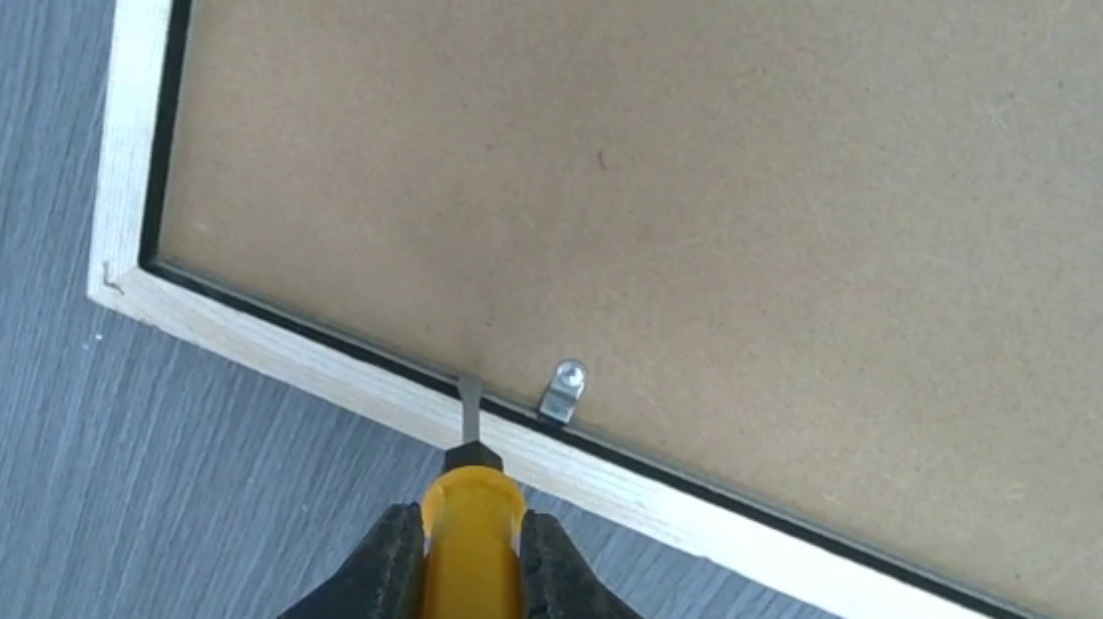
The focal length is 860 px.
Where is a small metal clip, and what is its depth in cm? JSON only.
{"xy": [566, 387], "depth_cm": 21.8}
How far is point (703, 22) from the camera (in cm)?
18.0
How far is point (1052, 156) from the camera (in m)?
0.17
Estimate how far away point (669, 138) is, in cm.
19.0
